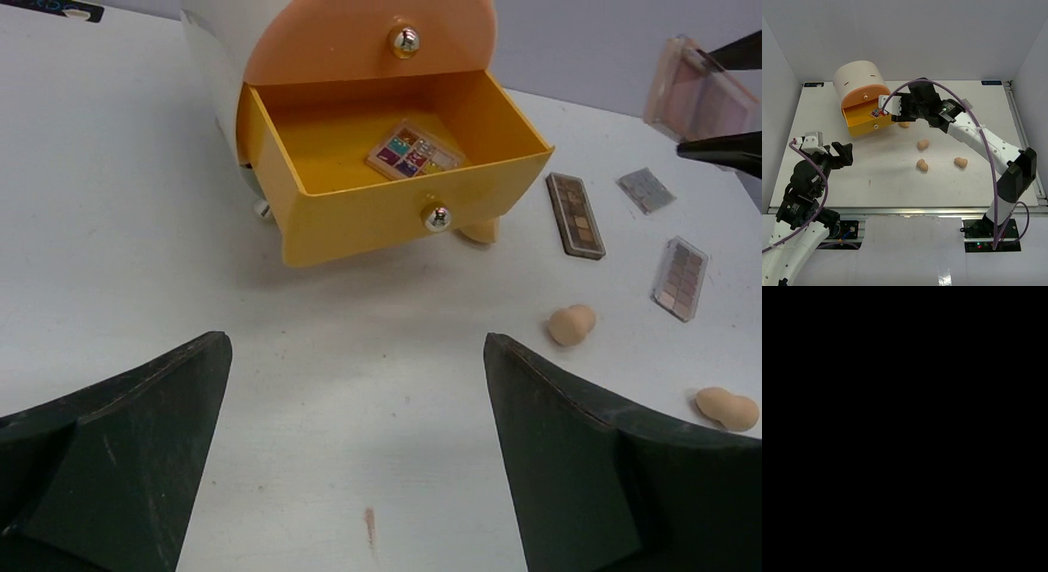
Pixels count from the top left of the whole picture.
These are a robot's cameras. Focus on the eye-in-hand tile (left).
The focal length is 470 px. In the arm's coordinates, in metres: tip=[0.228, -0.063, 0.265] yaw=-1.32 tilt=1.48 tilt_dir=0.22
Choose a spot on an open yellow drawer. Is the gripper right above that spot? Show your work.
Open yellow drawer: at (359, 219)
Going straight down, the gripper lands at: (268, 491)
Error right in the picture: about 0.028 m
Error up in the picture: about 0.152 m
Picture right, in the arm's axes = (cos(yaw), sin(yaw)) = (cos(-1.32), sin(-1.32)) = (0.248, -0.969)
Picture up, in the arm's axes = (-sin(yaw), cos(yaw)) = (0.969, 0.248)
Move = error right * picture right + error up * picture up = 0.028 * (0.248, -0.969) + 0.152 * (0.969, 0.248) = (0.154, 0.011) m
Target = tip + move = (0.228, -0.063) + (0.154, 0.011) = (0.382, -0.052) m
Distance to move = sqrt(0.154^2 + 0.011^2) = 0.154 m
Lined up (within 0.02 m)? 0.154 >= 0.02, so no
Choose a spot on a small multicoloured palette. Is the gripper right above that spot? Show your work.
Small multicoloured palette: at (413, 150)
Going straight down, the gripper lands at: (268, 491)
Error right in the picture: about 0.084 m
Error up in the picture: about 0.275 m
Picture right, in the arm's axes = (cos(yaw), sin(yaw)) = (cos(-1.32), sin(-1.32)) = (0.248, -0.969)
Picture up, in the arm's axes = (-sin(yaw), cos(yaw)) = (0.969, 0.248)
Move = error right * picture right + error up * picture up = 0.084 * (0.248, -0.969) + 0.275 * (0.969, 0.248) = (0.287, -0.013) m
Target = tip + move = (0.228, -0.063) + (0.287, -0.013) = (0.515, -0.076) m
Distance to move = sqrt(0.287^2 + (-0.013)^2) = 0.287 m
Lined up (within 0.02 m)? 0.287 >= 0.02, so no
